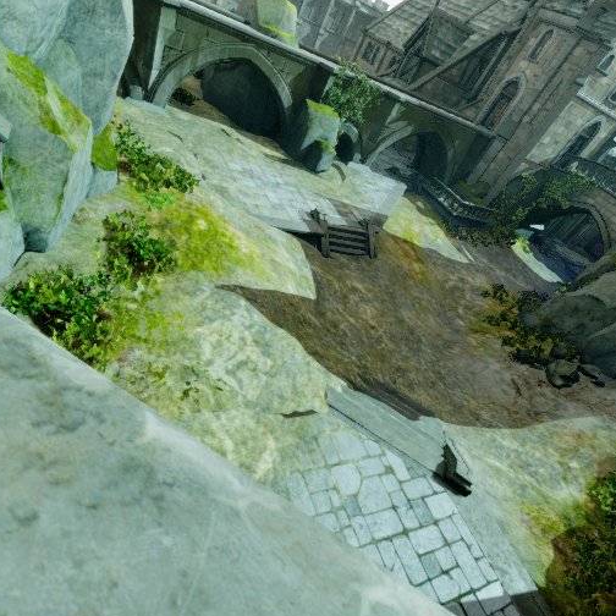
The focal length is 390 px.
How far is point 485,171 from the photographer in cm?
3275

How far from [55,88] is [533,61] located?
32.8 metres

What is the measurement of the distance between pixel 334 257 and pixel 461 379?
7545 millimetres

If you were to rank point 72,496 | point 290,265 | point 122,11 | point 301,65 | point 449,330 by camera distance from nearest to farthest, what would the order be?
point 72,496 → point 122,11 → point 290,265 → point 449,330 → point 301,65

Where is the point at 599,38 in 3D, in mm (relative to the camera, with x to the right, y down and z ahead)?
(18193, -16928, 25997)

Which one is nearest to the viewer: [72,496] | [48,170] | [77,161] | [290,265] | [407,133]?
[72,496]

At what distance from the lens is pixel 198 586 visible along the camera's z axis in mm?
598

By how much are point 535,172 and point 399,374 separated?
26.1m

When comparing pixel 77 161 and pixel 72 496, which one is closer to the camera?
pixel 72 496

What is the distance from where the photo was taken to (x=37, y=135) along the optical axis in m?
7.72

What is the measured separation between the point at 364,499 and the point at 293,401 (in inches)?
107

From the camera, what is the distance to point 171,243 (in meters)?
11.0

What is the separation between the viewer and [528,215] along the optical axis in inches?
1324

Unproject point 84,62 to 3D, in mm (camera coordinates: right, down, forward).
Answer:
(-5687, -6226, 9609)

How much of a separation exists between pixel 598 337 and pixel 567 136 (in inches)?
784

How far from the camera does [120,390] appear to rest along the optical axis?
2.57ft

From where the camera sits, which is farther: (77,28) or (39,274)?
(77,28)

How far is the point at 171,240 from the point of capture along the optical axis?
1109 centimetres

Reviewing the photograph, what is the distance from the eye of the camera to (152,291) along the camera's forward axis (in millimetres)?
9537

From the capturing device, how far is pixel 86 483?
628 mm

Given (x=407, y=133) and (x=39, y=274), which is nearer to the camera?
(x=39, y=274)

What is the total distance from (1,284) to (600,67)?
36.1 m

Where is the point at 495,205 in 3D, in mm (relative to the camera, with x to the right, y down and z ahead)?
(14675, -8049, 32010)
